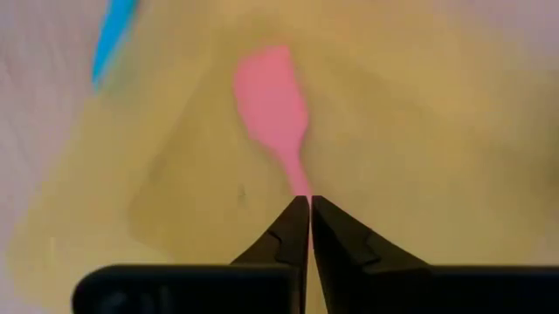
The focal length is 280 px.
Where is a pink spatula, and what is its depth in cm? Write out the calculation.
Pixel: (272, 99)
Edge pixels: (249, 135), (307, 117)
Apparent span = sqrt((307 - 249)^2 + (135 - 117)^2) = 61 px
Physical span ≈ 3.9 cm
Distance from the camera = focal length * physical span / apparent span = 280 * 3.9 / 61 = 17.9 cm
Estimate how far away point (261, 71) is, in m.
0.180
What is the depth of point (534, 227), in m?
0.174
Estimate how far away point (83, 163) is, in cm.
18.1
